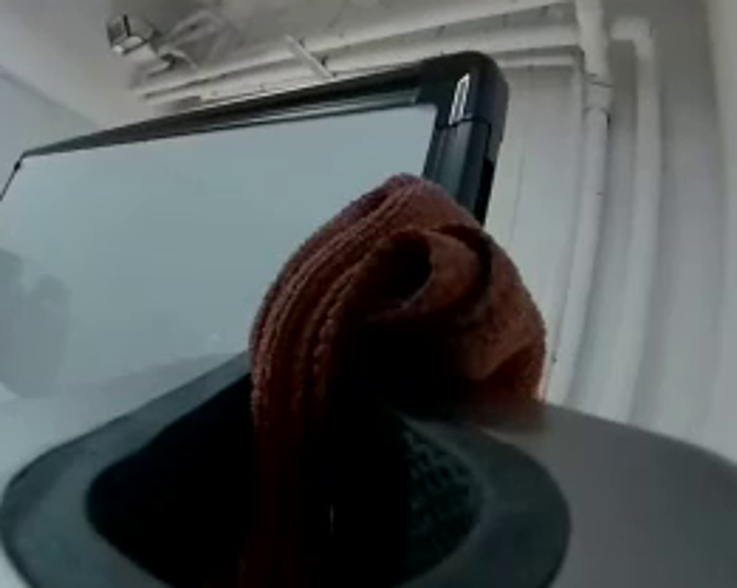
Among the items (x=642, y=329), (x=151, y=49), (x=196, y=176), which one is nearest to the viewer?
(x=196, y=176)

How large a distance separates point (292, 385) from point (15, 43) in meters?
3.681

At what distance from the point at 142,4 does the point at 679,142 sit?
3870 mm

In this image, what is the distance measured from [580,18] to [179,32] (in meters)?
2.827

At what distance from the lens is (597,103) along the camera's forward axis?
1.412 m

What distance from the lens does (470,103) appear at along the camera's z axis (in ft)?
0.459

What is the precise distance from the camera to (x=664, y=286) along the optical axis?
1310 millimetres

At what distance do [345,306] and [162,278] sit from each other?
0.616ft

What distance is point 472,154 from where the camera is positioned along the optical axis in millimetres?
137

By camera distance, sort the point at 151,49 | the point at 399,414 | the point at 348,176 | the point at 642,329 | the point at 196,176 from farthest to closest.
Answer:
the point at 151,49 > the point at 642,329 > the point at 196,176 > the point at 348,176 > the point at 399,414

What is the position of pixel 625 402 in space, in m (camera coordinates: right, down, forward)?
(0.757, 0.355, 1.271)

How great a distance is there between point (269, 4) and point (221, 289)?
3306 mm

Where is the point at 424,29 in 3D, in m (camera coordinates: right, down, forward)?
(0.286, -1.110, 1.616)

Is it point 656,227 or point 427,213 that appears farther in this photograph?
point 656,227

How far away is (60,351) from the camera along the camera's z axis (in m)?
0.306

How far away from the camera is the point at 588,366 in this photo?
54.58 inches

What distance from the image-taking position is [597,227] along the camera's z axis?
1.388 m

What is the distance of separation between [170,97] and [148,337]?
3373 millimetres

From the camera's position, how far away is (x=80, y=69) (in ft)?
8.464

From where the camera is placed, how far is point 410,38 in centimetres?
166.4

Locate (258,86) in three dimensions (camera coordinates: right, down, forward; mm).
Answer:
(-655, -1238, 2308)

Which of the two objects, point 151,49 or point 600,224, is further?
point 151,49

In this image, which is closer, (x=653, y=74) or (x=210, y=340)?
(x=210, y=340)
